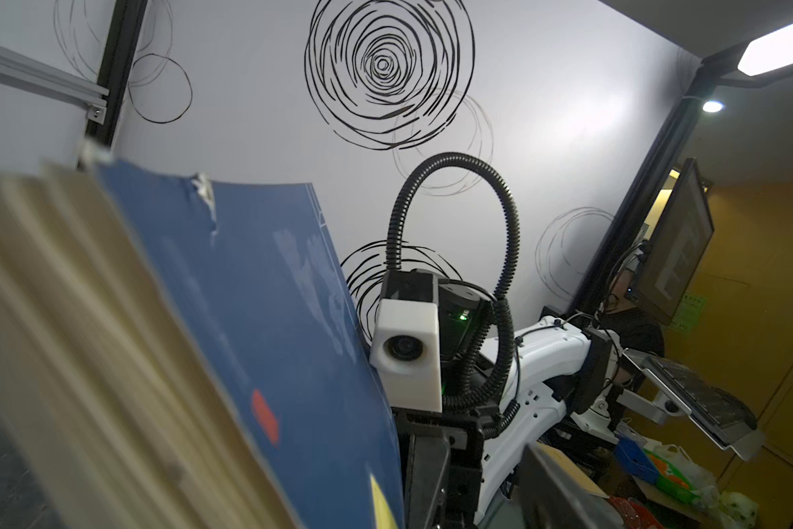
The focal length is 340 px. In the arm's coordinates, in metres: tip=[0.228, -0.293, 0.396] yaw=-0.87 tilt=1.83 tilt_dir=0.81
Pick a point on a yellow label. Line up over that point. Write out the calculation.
Yellow label: at (386, 528)
Spot straight below the gripper: (362, 517)
Error right in the image ~ 0.011 m
Error up in the image ~ 0.005 m (as if seen from straight overhead; perspective puts the point's pixel below the landing spot)
Image right, in the arm's axes = (cos(yaw), sin(yaw)) = (cos(-0.87), sin(-0.87)) = (0.645, -0.764)
Image up, in the arm's axes = (-sin(yaw), cos(yaw)) = (0.764, 0.645)
Move = error right * image right + error up * image up = 0.011 * (0.645, -0.764) + 0.005 * (0.764, 0.645) = (0.011, -0.005) m
New position = tip + move = (0.228, -0.293) + (0.011, -0.005) = (0.239, -0.298) m
Length of the move = sqrt(0.011**2 + (-0.005)**2) = 0.012 m
Lined up to begin with (within 0.02 m)? 0.012 < 0.02, so yes
